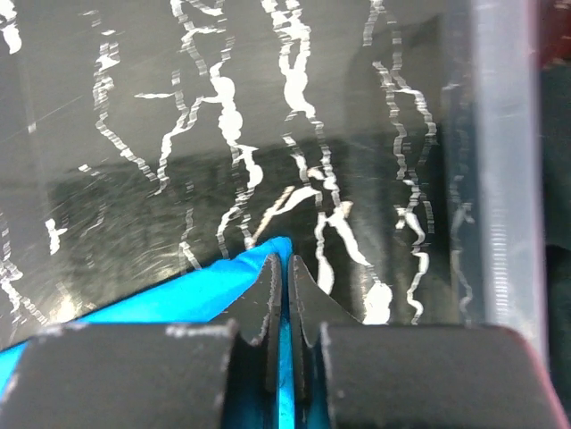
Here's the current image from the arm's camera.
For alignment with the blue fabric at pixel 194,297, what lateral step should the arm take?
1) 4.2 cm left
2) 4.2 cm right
1) 4.2 cm left
